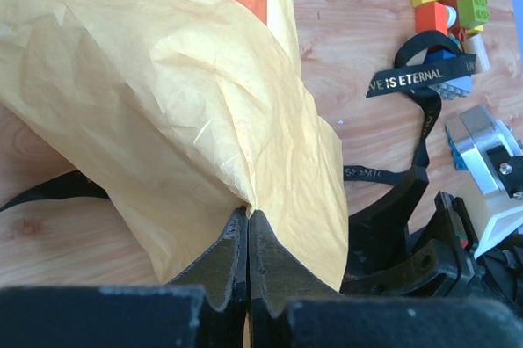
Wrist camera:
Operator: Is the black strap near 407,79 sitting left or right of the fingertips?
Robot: Right, that's it.
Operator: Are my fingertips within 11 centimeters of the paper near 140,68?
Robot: yes
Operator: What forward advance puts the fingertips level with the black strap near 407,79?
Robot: Around 254 millimeters forward.
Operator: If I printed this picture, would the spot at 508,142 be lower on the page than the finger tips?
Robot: No.
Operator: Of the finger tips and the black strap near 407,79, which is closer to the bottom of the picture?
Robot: The finger tips are nearer the bottom of the picture than the black strap near 407,79.
